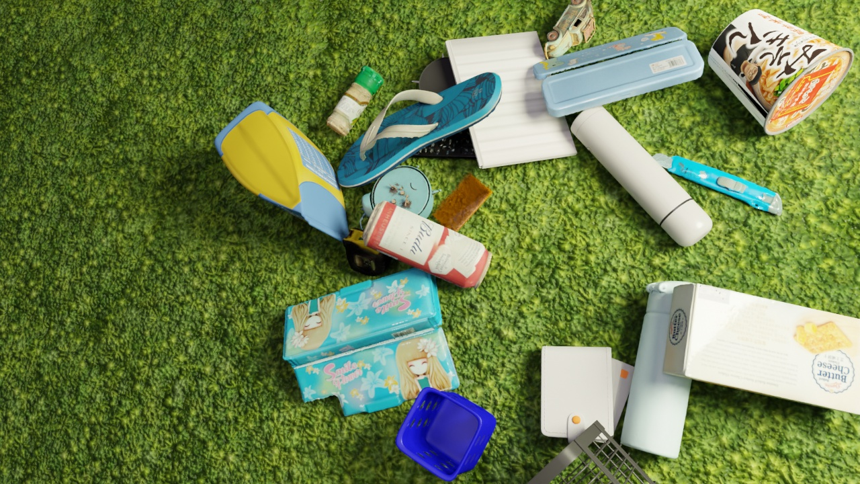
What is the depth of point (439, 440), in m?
0.721
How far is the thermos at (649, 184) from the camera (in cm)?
81.0
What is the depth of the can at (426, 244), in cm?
83.2
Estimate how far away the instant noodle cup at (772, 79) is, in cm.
77.4
